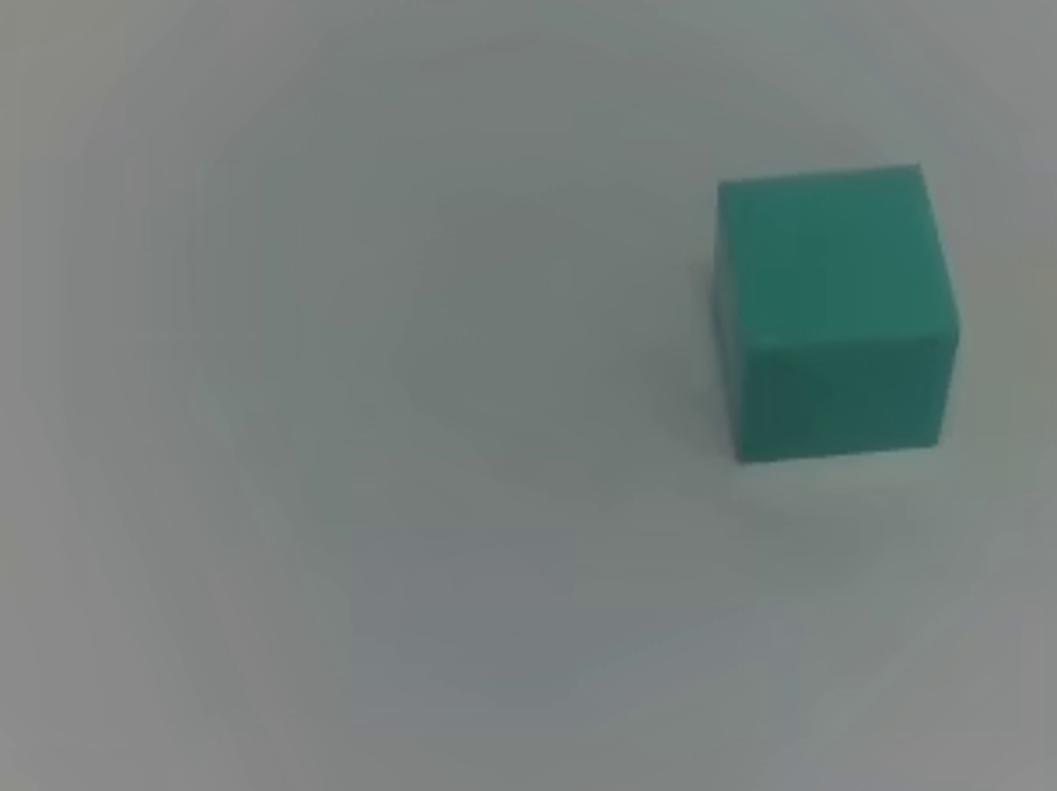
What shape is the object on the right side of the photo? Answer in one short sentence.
It is shaped like a cube.
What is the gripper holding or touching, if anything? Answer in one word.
Nothing
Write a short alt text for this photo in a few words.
Teal block on a plain grey surface
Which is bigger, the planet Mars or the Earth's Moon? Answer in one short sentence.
Mars is bigger than the Earth's Moon.
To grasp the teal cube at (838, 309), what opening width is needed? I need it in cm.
4.3 centimeters
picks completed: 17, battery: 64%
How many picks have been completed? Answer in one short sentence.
17 picks have been completed.
